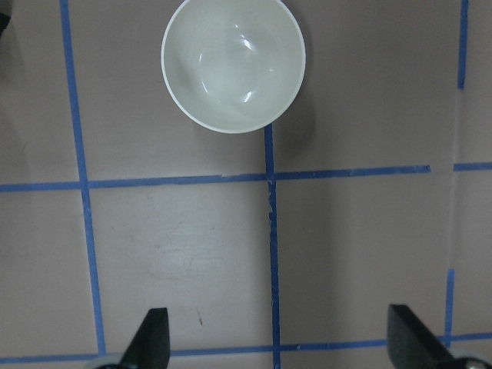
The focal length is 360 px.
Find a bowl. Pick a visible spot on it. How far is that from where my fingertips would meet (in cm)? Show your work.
Where the fingertips would meet: pixel (275, 313), depth ≈ 16.0 cm
Bowl: pixel (233, 54), depth ≈ 43.0 cm
Forward = object depth - fingertip depth = 43.0 - 16.0 = 27.0 cm
Right of the fingertips ≈ -3.0 cm
Down from the fingertips ≈ -21.6 cm
Distance = √(forward² + right² + down²) = √(27.0² + (-3.0)² + (-21.6)²) = 34.7 cm
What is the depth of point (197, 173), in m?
0.455
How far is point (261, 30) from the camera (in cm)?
41.6
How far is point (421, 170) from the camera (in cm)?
45.9
